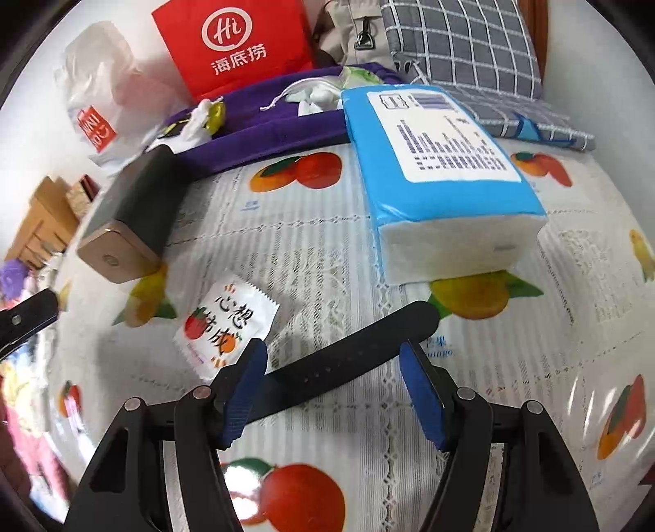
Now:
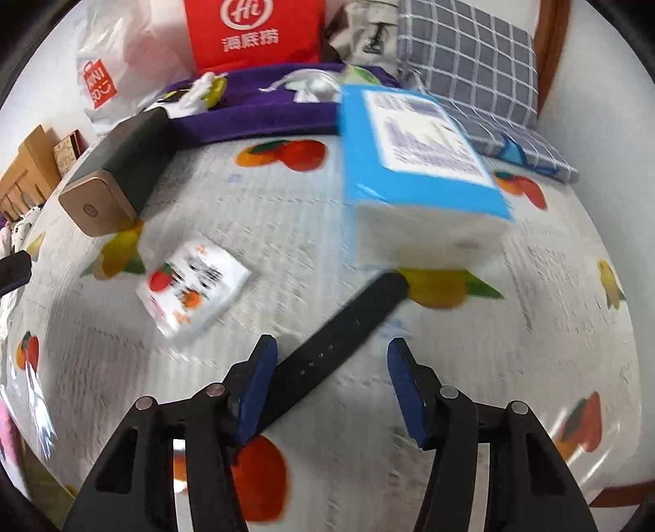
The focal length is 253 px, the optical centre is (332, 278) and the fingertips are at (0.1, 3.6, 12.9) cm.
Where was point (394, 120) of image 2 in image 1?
[407, 122]
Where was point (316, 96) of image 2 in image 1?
[318, 106]
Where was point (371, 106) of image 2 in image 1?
[378, 110]
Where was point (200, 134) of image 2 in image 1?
[208, 164]
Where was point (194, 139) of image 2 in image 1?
[203, 170]
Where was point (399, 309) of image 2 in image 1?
[441, 326]
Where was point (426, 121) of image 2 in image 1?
[439, 117]
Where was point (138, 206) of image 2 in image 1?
[159, 249]
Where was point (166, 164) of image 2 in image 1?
[180, 199]
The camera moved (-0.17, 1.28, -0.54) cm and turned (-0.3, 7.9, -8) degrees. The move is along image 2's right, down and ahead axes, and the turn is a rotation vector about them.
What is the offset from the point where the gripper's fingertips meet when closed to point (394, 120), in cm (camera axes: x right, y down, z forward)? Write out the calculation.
Same point in image 1: (407, 122)
Lens distortion: too large to triangulate
Depth by eye ≈ 13.4 cm
Right of the camera ≈ 3.9 cm
Down from the camera ≈ -10.0 cm
Offset = (right, down, depth) - fingertips = (3.9, -10.0, 13.4) - (0.1, 3.6, 12.9) = (3.8, -13.6, 0.5) cm
Between the fingers? no
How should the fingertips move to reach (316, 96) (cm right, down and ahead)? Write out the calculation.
Same point in image 1: (318, 106)
Lens distortion: too large to triangulate
Depth by eye ≈ 21.5 cm
Right of the camera ≈ -1.7 cm
Down from the camera ≈ -19.1 cm
Offset = (right, down, depth) - fingertips = (-1.7, -19.1, 21.5) - (0.1, 3.6, 12.9) = (-1.8, -22.7, 8.6) cm
Between the fingers? no
